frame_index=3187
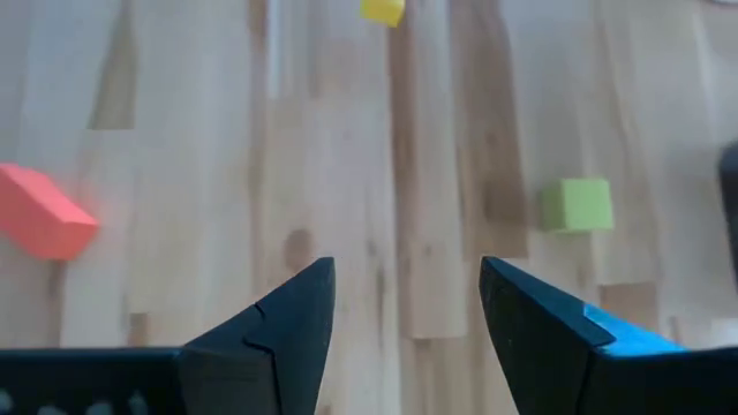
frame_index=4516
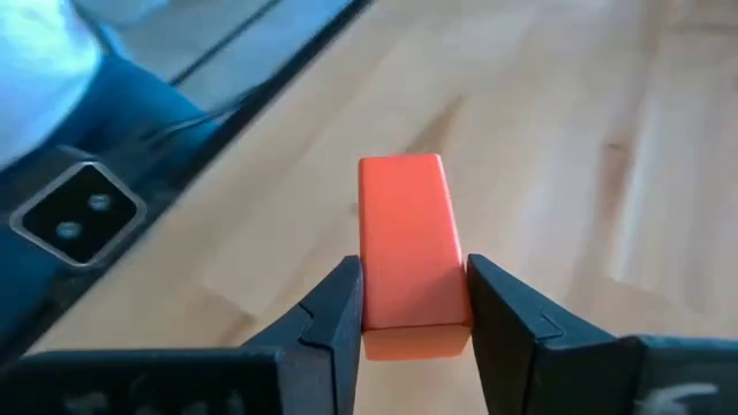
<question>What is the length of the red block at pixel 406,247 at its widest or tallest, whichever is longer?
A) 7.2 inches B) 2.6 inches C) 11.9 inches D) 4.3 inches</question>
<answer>B</answer>
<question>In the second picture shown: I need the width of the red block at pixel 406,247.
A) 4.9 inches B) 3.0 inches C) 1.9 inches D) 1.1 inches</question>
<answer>D</answer>
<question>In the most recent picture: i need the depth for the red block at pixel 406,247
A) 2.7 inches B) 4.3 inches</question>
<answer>B</answer>
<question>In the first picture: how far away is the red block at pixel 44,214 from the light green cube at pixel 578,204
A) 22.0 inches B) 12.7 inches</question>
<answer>B</answer>
